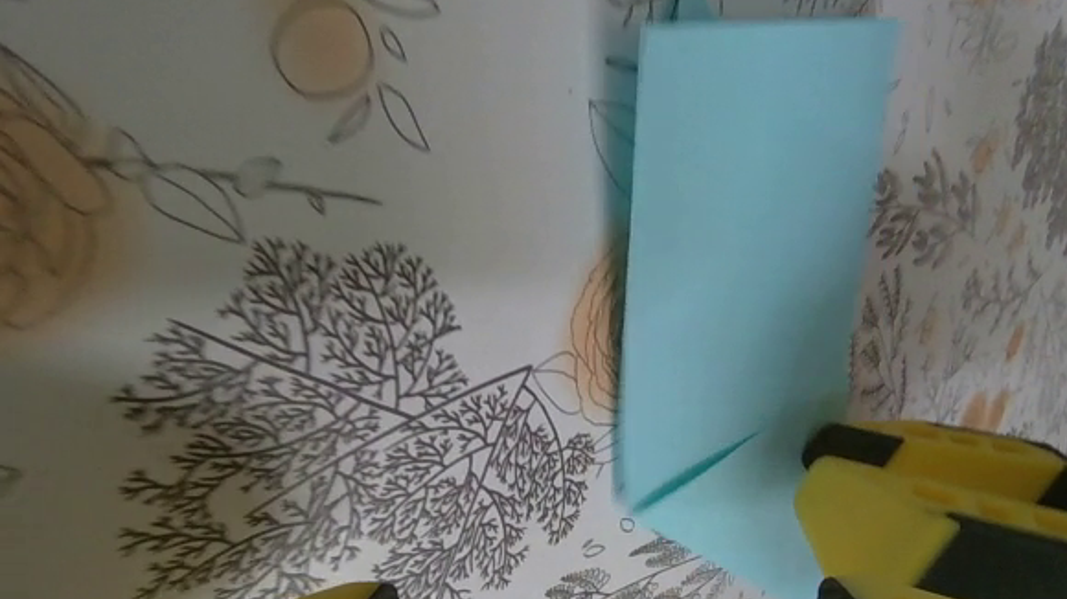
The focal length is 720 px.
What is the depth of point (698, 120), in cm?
13.6
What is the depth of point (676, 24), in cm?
12.6
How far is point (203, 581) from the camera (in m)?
0.09
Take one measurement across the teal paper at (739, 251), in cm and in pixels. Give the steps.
Actual span ≈ 12.2 cm
Edge pixels: (697, 553), (771, 25)
Span in the image = √((771 - 697)² + (553 - 25)²) = 533 px
